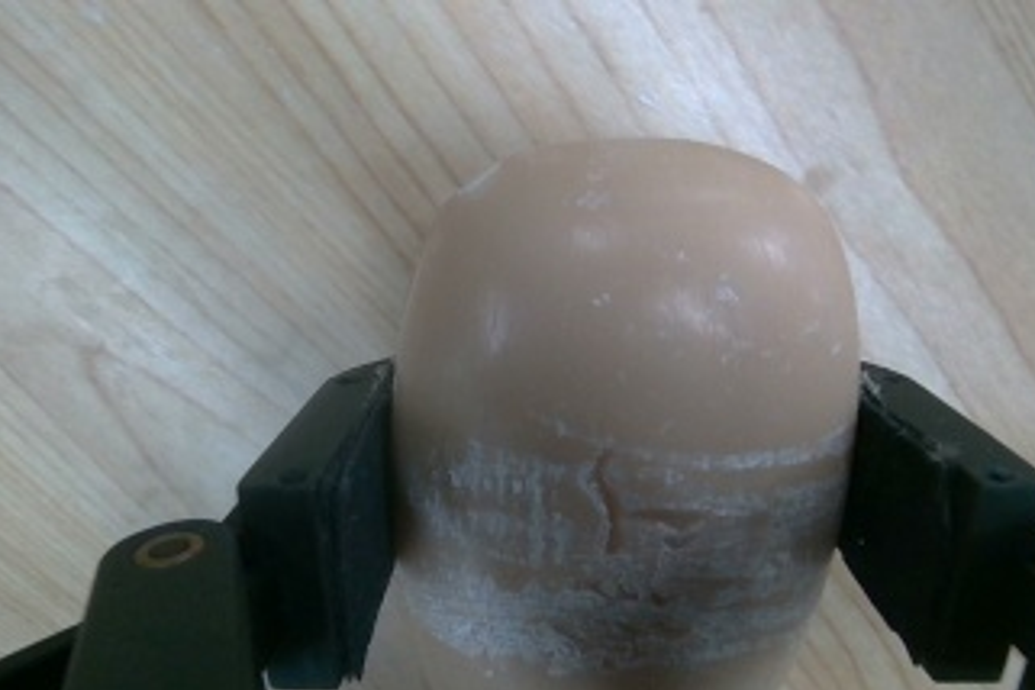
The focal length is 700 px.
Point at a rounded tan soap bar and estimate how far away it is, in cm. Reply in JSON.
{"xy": [627, 385], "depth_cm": 6.7}
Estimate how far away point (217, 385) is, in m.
0.11
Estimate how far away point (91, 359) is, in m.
0.10
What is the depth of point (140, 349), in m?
0.10
